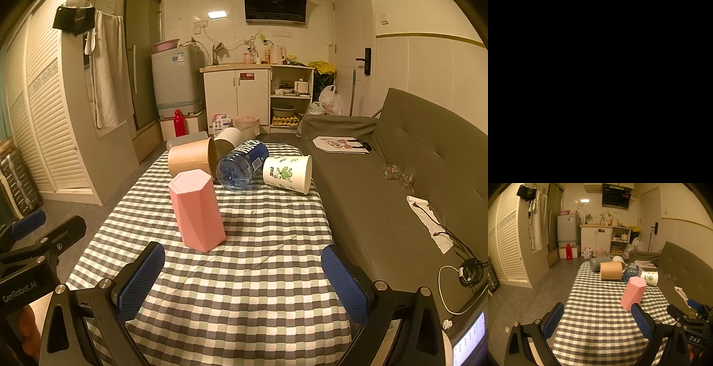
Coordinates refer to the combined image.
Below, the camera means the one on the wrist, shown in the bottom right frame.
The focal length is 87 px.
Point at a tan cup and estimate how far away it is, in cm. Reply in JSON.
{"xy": [611, 270], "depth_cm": 34.7}
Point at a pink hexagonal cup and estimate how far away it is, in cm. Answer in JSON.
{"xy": [632, 293], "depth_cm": 21.8}
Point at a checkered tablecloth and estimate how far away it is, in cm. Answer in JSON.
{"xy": [600, 323], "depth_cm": 20.9}
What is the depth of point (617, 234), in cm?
200.5
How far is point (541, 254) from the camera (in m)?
1.20
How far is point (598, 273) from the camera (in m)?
0.44
